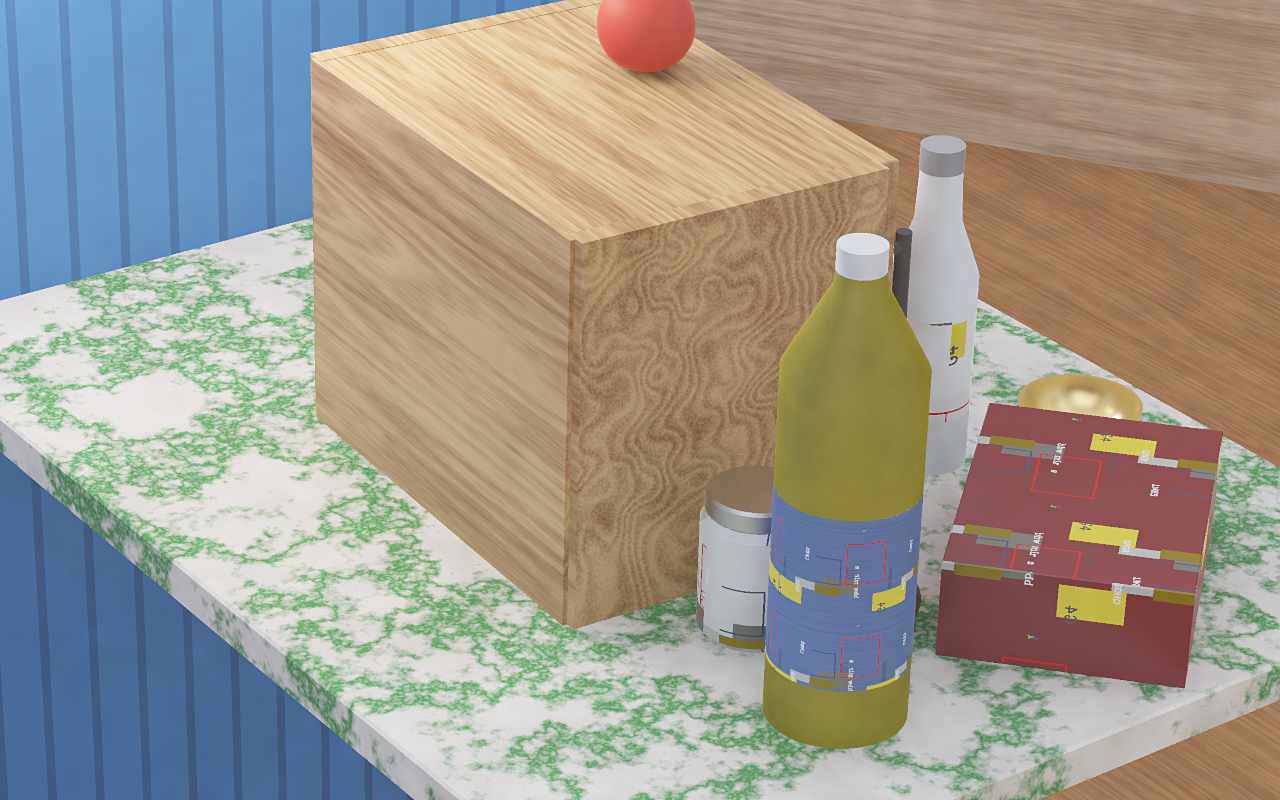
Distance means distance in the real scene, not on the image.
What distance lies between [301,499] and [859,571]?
1.538ft

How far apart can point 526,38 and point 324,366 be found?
0.868 ft

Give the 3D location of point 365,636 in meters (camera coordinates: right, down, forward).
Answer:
(-0.171, 0.147, 2.328)

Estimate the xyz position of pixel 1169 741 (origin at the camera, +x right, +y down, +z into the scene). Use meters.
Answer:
(0.324, 0.209, 2.292)

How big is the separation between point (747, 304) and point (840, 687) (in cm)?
25.6

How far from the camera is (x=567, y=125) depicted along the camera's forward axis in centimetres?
237.6

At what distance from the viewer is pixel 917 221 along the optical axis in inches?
97.31

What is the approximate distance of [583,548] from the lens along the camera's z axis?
2.319m

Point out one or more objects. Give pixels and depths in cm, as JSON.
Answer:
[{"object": "bottle", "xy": [943, 298], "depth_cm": 247.3}]

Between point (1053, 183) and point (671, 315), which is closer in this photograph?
point (671, 315)

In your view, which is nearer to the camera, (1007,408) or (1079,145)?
(1007,408)

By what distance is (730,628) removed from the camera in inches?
91.04

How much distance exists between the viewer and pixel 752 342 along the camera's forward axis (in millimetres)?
2326

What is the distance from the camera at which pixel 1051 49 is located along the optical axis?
191.18 inches

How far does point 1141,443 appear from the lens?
8.002 ft

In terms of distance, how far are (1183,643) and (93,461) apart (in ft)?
2.445

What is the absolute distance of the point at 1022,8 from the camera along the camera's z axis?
15.897 ft
